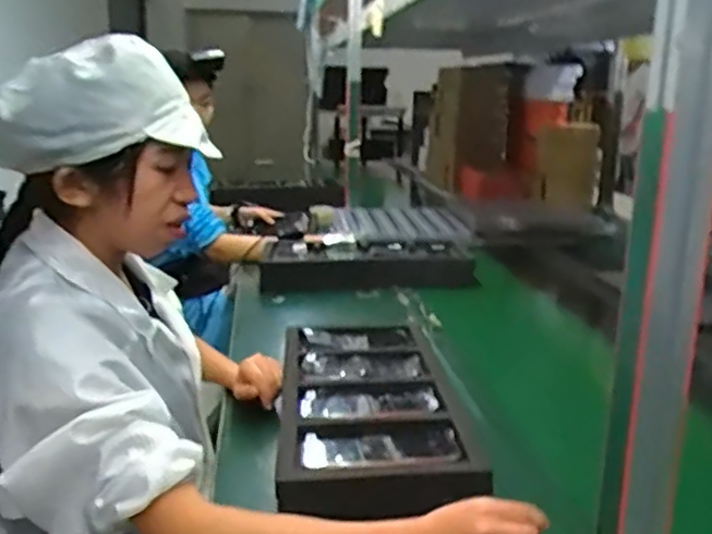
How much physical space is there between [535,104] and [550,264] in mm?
848

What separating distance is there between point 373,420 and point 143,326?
0.284 meters

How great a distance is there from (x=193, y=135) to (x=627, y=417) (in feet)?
1.677

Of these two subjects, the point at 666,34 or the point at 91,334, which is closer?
the point at 666,34

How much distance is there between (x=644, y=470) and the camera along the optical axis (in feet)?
1.909

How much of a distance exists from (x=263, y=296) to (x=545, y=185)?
1.420 m

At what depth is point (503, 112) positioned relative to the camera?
2.719m

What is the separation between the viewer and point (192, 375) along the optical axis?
90.2 centimetres

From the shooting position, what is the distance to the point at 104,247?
826mm

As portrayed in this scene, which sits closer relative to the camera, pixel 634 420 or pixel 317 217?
pixel 634 420

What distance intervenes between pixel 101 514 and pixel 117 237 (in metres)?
0.305

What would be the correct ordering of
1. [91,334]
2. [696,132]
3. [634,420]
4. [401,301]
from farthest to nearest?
1. [401,301]
2. [91,334]
3. [634,420]
4. [696,132]

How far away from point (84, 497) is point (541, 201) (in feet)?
7.160

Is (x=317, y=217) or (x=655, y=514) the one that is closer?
(x=655, y=514)

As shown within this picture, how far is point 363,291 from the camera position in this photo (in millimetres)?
1548

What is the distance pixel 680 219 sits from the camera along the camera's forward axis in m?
0.528

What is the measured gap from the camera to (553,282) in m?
2.052

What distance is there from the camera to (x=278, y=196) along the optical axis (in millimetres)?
2406

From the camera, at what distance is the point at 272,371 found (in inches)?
37.11

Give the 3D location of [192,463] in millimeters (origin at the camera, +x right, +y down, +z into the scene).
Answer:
(-153, 185, 672)

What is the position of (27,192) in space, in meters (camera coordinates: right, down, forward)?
(-0.360, -0.082, 0.788)

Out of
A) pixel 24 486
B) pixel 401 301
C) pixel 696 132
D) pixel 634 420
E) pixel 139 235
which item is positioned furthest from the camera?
pixel 401 301

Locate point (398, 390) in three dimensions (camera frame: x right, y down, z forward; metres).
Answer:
(0.055, 0.159, 0.916)
